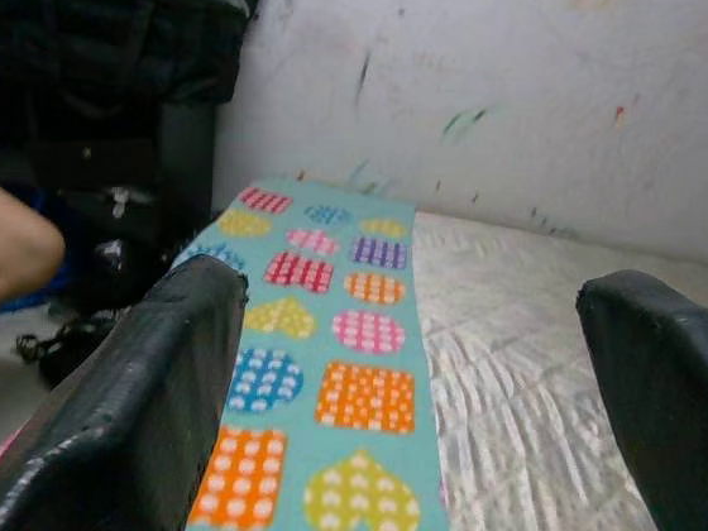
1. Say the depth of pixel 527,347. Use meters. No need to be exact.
Pixel 527,347 sits about 0.88 meters away.
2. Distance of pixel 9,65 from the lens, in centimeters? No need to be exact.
About 106 centimeters from the camera.
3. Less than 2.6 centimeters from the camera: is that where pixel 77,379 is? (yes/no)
no
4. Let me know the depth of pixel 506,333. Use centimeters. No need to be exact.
Pixel 506,333 sits about 92 centimeters away.
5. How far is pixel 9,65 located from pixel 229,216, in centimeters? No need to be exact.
approx 51 centimeters
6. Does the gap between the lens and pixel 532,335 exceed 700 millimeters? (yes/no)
yes
